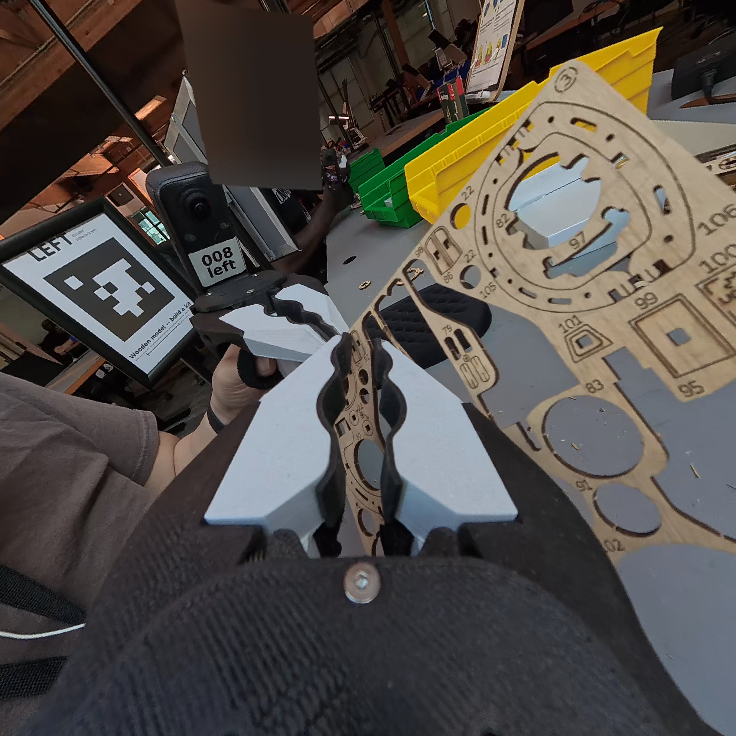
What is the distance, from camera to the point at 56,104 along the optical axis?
364.7 centimetres

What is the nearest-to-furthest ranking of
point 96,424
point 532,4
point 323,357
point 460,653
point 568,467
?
1. point 460,653
2. point 568,467
3. point 323,357
4. point 96,424
5. point 532,4

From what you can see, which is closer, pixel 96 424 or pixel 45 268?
pixel 96 424

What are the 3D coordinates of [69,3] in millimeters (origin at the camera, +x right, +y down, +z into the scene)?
(-3072, -3751, 3179)

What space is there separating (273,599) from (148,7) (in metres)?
5.778

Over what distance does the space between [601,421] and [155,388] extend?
3.961 m

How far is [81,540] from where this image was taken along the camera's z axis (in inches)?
9.15

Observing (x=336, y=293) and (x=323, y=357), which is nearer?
(x=323, y=357)

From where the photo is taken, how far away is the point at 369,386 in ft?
0.453

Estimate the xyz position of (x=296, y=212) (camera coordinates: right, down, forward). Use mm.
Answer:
(-226, -495, 981)

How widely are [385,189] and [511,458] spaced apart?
2.871 feet

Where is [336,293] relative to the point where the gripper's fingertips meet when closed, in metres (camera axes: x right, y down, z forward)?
(-0.057, -0.127, 0.429)

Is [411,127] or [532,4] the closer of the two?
[411,127]

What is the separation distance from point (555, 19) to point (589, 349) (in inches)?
209.22

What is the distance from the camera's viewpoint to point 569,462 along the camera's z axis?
0.591 feet

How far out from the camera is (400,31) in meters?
4.935

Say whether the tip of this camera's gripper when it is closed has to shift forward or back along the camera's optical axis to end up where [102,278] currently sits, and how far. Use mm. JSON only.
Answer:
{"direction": "forward", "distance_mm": 437}

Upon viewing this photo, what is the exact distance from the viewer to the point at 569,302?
0.258 feet

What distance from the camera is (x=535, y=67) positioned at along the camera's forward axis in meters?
3.181

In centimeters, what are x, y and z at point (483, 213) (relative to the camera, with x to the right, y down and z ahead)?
(3.3, -4.4, 8.7)

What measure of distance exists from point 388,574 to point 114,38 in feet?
19.153

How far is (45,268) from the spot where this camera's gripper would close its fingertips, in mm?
680

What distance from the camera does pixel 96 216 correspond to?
23.37 inches

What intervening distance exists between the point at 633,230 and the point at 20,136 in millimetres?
6269

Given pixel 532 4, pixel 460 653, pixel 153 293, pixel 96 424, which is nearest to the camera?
pixel 460 653

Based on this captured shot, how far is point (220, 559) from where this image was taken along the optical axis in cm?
5.7

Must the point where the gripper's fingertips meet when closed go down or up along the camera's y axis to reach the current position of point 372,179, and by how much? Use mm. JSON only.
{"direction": "up", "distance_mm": 465}
